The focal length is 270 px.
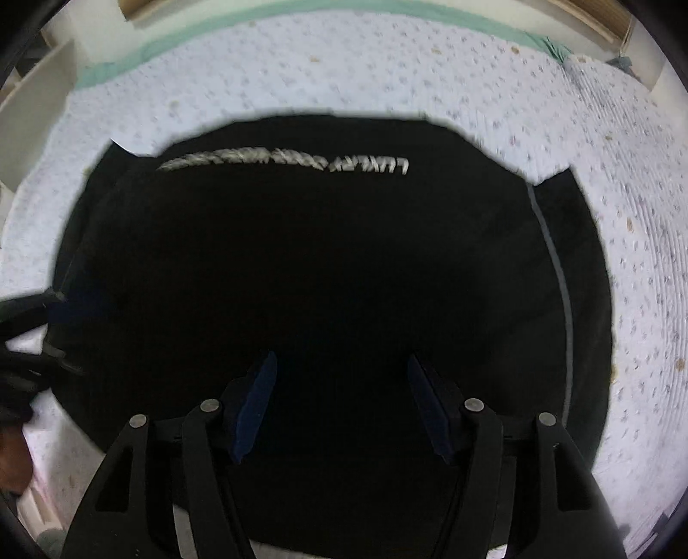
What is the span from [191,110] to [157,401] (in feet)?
1.271

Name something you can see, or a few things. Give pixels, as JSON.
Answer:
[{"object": "bedsheet", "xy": [387, 69]}, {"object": "green band", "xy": [266, 11]}]

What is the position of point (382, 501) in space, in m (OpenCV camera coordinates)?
(0.020, 0.105, 0.098)

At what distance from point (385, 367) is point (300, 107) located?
11.64 inches

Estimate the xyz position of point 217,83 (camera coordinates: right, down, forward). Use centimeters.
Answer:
(-20.1, -32.9, 28.5)

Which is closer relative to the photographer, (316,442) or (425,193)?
(316,442)

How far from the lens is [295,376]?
115 millimetres

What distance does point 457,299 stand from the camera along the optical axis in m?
0.130

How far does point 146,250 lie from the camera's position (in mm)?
129

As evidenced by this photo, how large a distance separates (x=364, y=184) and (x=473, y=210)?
2.86 inches

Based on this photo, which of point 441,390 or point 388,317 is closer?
point 441,390

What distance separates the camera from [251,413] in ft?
0.255

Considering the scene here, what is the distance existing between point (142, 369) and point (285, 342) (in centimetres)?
8.5

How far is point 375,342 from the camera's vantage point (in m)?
0.122

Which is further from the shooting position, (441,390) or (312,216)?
(312,216)

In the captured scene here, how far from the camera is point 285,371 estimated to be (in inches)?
4.55

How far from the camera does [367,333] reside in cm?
12.3

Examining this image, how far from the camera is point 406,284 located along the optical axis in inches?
5.15
